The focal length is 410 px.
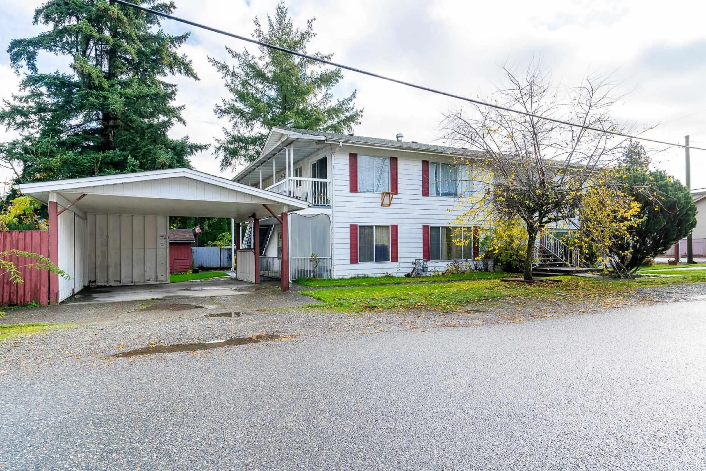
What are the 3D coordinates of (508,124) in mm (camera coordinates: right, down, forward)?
(4551, -3260, 12086)

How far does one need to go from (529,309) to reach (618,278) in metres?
8.73

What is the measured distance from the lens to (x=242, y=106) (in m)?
27.8

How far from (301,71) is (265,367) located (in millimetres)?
27553

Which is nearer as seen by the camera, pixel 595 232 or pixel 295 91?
pixel 595 232

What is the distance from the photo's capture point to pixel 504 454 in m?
2.70

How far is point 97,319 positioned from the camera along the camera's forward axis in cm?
799

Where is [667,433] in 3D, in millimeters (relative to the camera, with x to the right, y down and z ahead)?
(2283, 1442, 2996)

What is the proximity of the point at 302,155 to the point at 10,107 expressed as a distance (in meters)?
13.1

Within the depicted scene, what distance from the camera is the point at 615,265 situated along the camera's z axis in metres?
14.4

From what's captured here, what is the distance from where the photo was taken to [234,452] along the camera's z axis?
274 cm

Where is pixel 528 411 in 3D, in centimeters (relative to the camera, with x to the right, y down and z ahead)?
(145, 146, 341)

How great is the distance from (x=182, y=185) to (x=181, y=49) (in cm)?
1465

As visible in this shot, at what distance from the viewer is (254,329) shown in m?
6.83

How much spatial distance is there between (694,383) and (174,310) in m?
8.84

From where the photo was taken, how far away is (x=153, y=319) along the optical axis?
785cm

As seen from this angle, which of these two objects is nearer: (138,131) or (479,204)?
(479,204)

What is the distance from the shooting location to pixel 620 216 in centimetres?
1246

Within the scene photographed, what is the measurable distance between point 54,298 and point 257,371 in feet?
26.0

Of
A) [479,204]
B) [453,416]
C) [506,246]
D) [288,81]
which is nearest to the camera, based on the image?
[453,416]

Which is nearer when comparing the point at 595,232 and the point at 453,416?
the point at 453,416

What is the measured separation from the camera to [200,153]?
21906 millimetres

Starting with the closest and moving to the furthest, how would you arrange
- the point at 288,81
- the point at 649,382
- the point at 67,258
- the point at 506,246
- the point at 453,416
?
the point at 453,416, the point at 649,382, the point at 67,258, the point at 506,246, the point at 288,81
